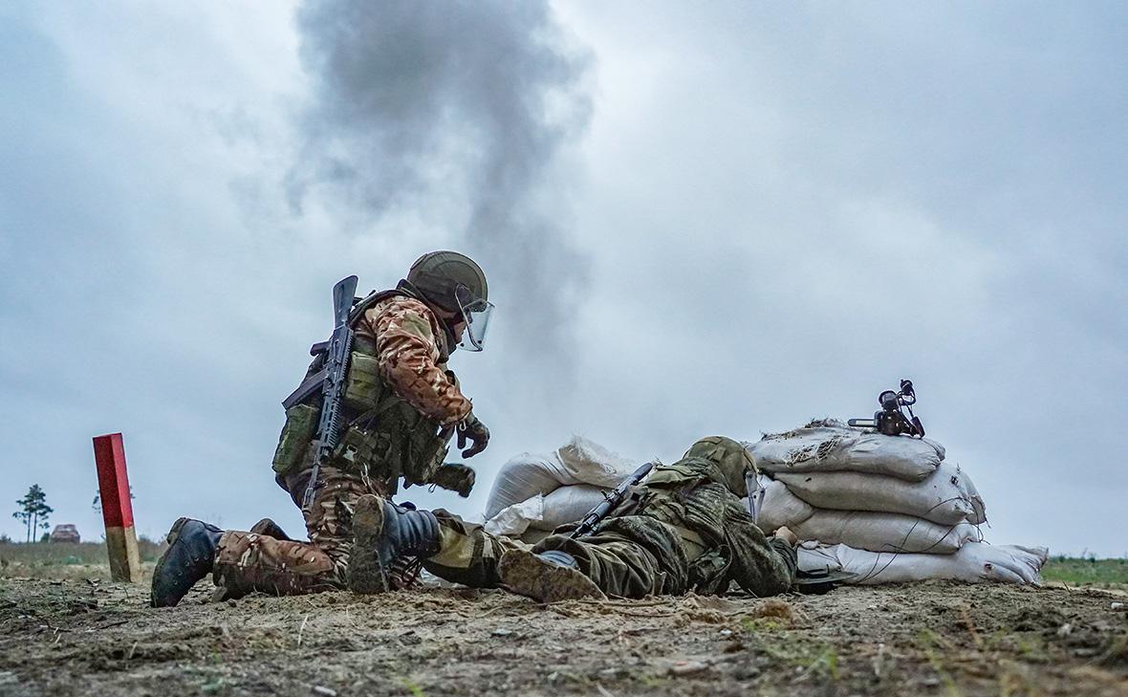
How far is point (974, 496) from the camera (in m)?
5.65
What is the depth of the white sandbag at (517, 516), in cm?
577.7
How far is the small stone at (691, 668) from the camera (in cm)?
182.4
